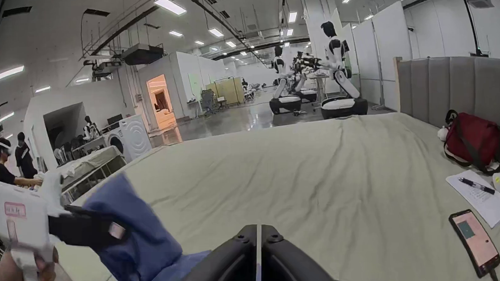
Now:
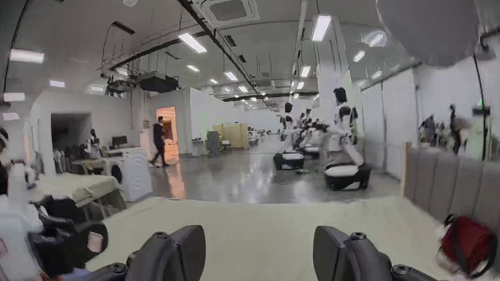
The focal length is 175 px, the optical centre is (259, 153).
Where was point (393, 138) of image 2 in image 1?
[388, 72]
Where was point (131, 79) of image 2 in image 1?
[115, 58]
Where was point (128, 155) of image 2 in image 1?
[125, 124]
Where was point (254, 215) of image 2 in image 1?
[250, 138]
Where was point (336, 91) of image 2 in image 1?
[324, 26]
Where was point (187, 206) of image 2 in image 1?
[185, 145]
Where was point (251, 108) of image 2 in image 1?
[242, 64]
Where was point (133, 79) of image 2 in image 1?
[117, 58]
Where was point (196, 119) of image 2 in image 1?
[188, 81]
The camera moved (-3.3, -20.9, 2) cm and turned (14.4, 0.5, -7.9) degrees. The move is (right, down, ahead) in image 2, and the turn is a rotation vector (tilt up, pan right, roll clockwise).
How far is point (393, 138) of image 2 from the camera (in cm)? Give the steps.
Match in image 1: (388, 72)
Lens distortion: too large to triangulate
Estimated depth: about 246.6 cm
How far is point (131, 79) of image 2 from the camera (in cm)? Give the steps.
Match in image 1: (115, 58)
Lens distortion: too large to triangulate
Estimated depth: about 560.1 cm
